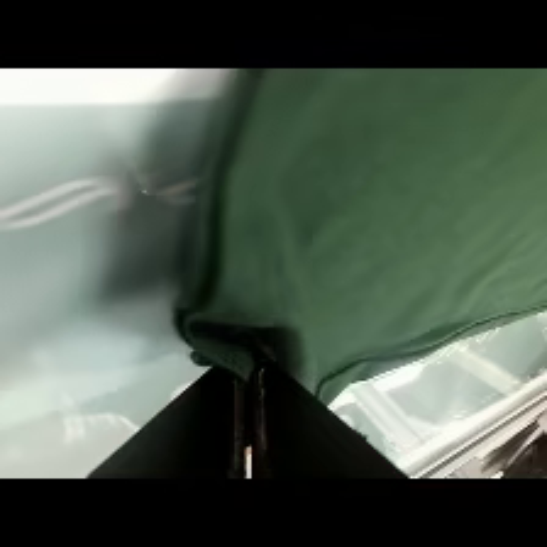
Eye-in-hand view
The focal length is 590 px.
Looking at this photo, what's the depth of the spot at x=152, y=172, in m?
0.122m or so.
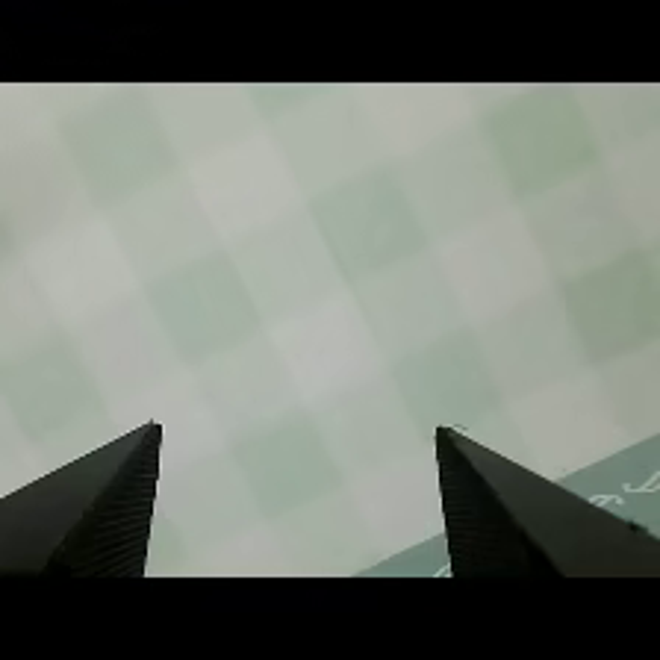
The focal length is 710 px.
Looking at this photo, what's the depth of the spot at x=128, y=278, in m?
0.302m or so.
